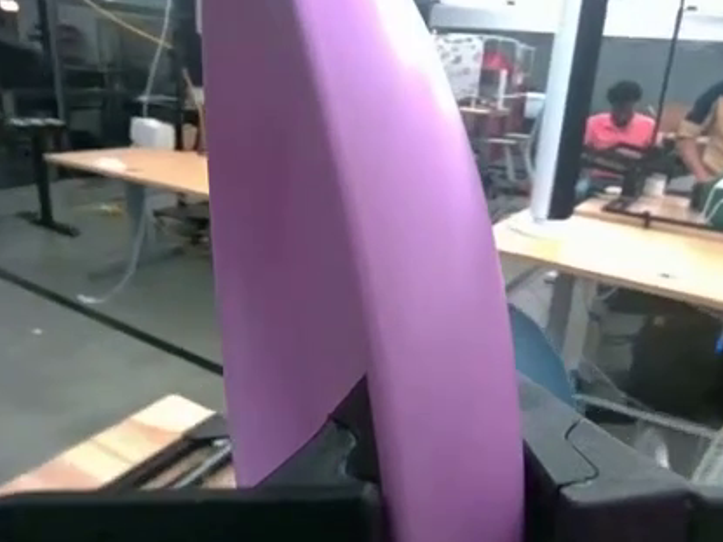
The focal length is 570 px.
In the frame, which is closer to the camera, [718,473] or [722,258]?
[718,473]

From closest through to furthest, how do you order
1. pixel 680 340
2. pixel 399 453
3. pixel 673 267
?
pixel 399 453 < pixel 673 267 < pixel 680 340

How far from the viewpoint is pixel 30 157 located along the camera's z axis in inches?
169.58

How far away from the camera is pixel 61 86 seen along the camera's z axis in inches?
164.75

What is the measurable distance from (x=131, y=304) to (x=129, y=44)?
2151mm

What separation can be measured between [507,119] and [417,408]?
17.796ft

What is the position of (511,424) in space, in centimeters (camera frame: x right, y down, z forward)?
(1.7, 1.8, 6.5)

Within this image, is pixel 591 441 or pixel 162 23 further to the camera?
pixel 162 23

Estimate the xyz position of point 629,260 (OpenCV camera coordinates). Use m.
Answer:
(0.919, -0.036, 1.872)

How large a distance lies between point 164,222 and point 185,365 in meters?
2.03

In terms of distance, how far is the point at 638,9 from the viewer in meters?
2.80

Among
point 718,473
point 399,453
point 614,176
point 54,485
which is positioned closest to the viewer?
point 399,453

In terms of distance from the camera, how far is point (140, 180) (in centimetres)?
306.1

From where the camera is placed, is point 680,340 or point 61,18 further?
point 61,18

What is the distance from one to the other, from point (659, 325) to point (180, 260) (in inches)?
116.79

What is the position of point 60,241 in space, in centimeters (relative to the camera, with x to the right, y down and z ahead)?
(-208.3, -20.5, 406.9)

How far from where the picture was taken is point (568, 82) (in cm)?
190.7

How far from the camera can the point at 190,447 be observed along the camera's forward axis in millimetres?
752

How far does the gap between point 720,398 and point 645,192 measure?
3.581 ft

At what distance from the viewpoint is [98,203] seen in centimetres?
487.5

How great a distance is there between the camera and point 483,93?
5.10 meters

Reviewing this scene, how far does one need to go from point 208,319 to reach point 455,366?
3.10m

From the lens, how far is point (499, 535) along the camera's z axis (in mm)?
62
